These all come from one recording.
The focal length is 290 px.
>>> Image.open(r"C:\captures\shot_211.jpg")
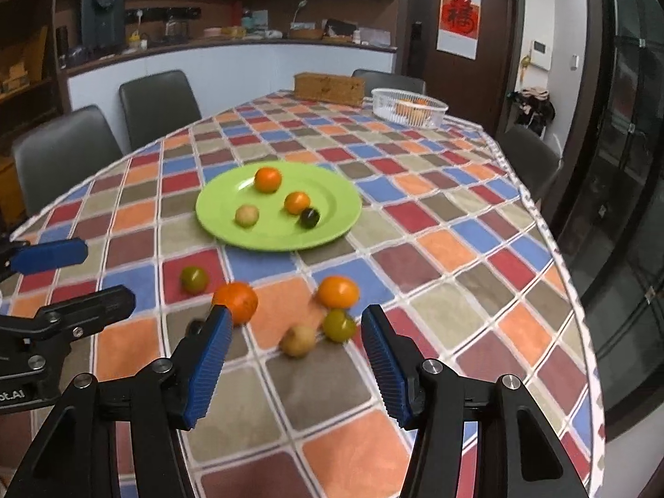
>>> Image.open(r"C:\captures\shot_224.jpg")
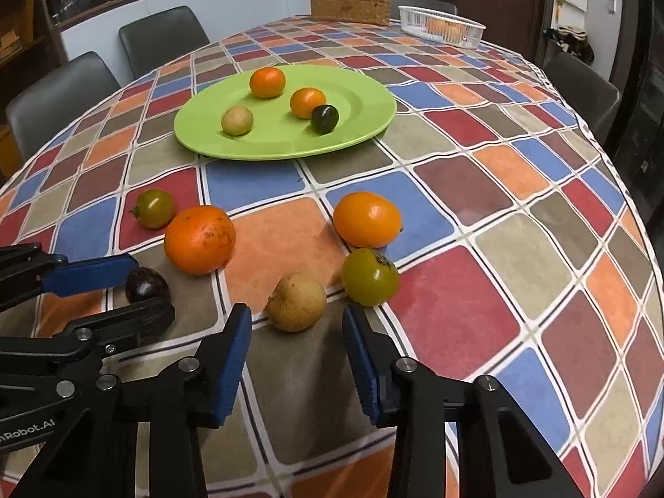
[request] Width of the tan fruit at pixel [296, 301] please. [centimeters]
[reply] Something like 2.9 cm.
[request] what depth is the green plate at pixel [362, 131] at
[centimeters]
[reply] Depth: 20.8 cm.
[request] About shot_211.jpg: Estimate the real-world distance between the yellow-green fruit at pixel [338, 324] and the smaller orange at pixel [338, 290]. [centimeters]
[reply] The distance is about 3.5 cm.
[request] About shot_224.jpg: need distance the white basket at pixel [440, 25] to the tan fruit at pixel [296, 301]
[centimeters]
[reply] My estimate is 75.7 cm.
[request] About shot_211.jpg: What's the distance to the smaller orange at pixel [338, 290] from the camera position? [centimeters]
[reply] 24.8 cm, roughly.
